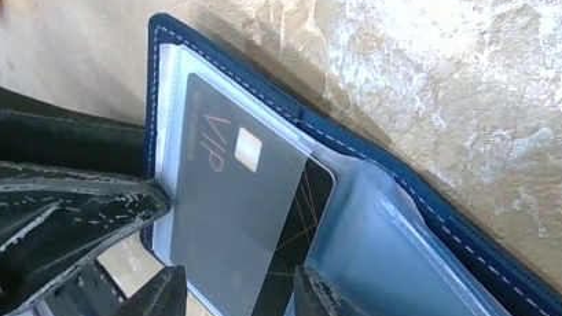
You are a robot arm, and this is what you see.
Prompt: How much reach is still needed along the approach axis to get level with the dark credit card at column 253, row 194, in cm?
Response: 2.0cm

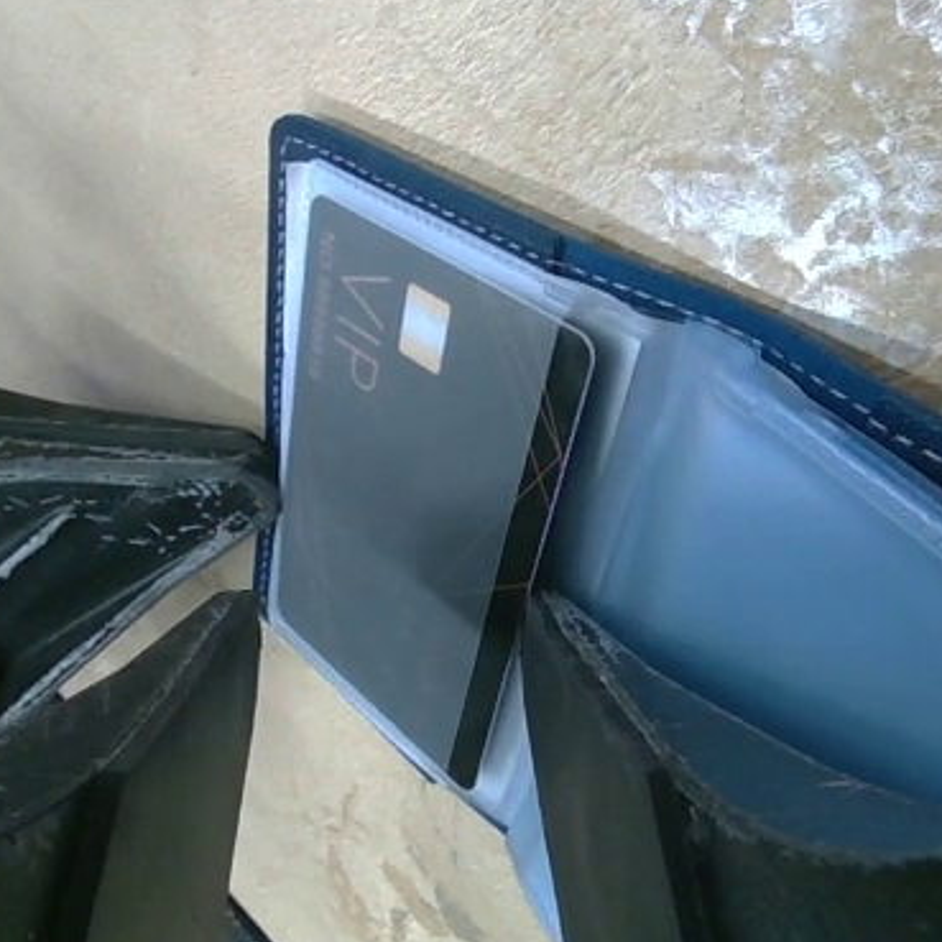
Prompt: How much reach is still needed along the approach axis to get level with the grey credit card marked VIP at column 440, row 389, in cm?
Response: 2.0cm

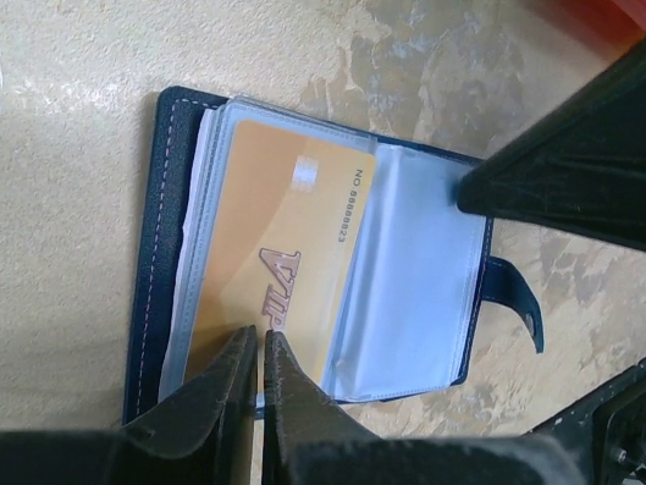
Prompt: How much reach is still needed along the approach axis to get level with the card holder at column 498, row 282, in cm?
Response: 6.1cm

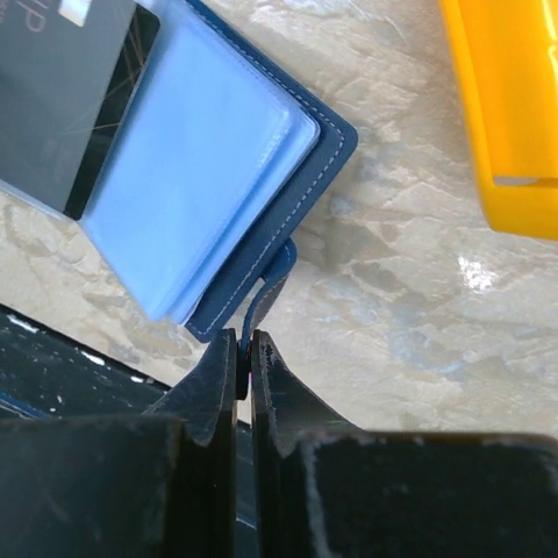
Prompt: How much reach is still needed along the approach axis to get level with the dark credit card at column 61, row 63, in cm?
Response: 7.4cm

